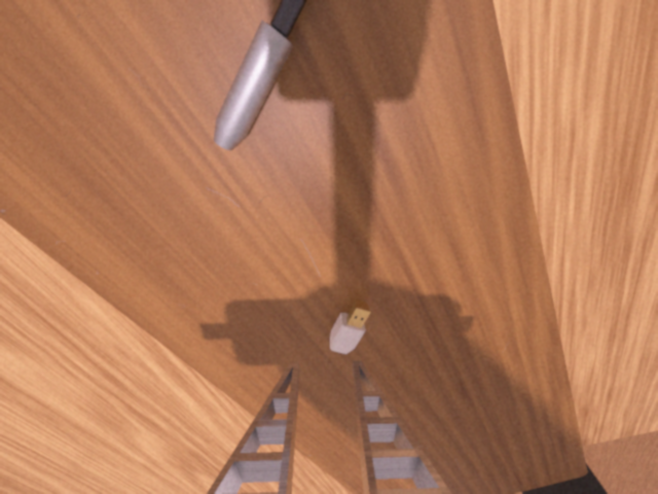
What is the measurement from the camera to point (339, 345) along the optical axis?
151 millimetres

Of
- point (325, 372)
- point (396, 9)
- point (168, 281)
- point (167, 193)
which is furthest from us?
point (325, 372)

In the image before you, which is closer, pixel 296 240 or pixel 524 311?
pixel 296 240

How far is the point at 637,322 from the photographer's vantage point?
16.7 centimetres

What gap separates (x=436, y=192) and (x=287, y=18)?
82 millimetres

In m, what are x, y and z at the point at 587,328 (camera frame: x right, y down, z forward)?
(0.153, 0.048, 0.168)

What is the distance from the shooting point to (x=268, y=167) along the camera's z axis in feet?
0.372

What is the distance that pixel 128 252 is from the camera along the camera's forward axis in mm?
130

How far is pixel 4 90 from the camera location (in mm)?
97

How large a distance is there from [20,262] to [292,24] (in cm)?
15.7

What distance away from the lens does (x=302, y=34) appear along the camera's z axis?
0.093 metres

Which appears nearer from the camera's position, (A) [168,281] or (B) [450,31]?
(B) [450,31]

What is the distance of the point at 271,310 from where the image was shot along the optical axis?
151 millimetres

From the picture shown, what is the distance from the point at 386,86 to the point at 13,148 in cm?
13.9

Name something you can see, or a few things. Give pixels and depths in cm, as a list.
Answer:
- plug [350, 327]: 14.5 cm

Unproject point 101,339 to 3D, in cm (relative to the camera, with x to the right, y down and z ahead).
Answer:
(-12.5, 5.1, 15.7)

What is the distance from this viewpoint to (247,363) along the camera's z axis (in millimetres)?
171
